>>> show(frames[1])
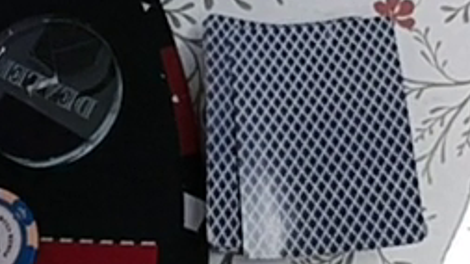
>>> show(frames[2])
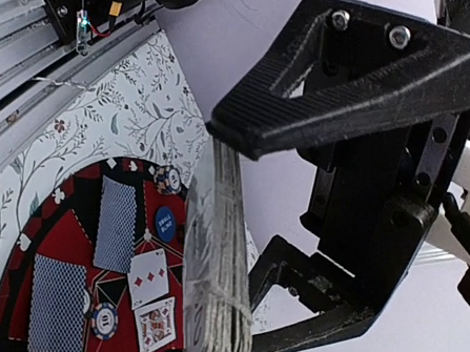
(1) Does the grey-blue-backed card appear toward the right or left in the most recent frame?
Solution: Left
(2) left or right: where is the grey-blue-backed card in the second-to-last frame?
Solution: Right
